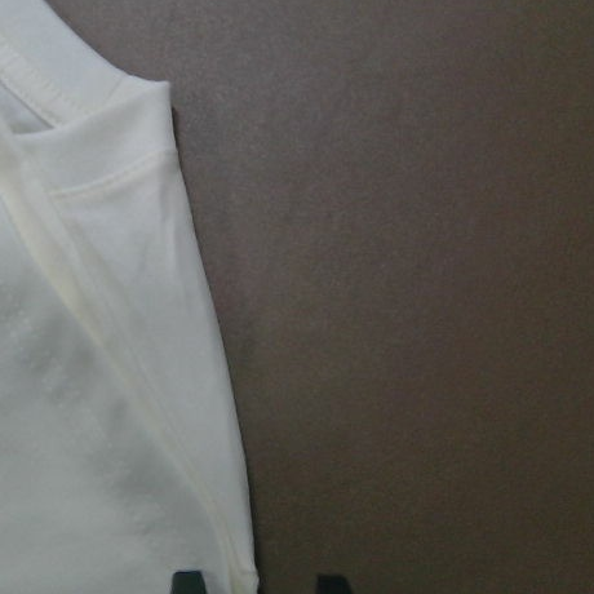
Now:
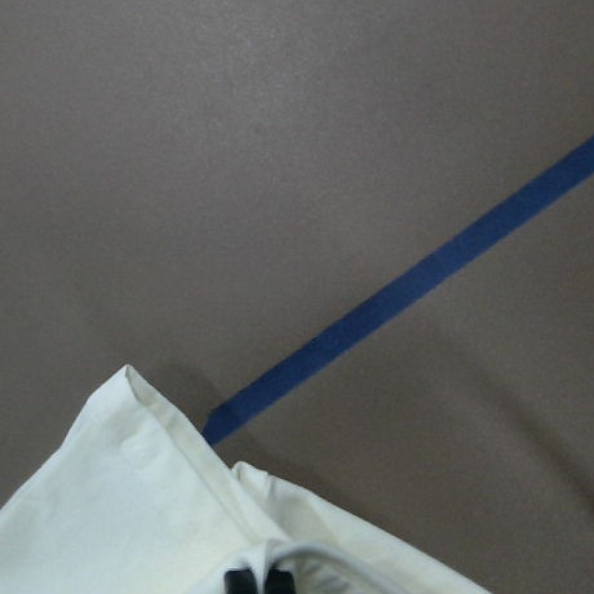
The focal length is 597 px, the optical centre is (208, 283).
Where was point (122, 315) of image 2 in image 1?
out of view
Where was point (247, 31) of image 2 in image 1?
out of view
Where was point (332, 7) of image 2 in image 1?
out of view
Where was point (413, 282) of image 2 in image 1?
out of view
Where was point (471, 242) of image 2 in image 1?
out of view
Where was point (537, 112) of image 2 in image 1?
out of view
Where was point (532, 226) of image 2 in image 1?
out of view
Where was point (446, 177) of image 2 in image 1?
out of view
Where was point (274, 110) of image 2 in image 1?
out of view
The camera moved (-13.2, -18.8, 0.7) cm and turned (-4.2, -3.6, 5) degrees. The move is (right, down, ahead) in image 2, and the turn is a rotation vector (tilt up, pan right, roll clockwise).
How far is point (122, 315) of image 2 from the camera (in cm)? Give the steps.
In image 1: out of view, so can't triangulate
Depth ≈ 22.2 cm
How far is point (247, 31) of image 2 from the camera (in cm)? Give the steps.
In image 1: out of view, so can't triangulate
Depth ≈ 22.9 cm
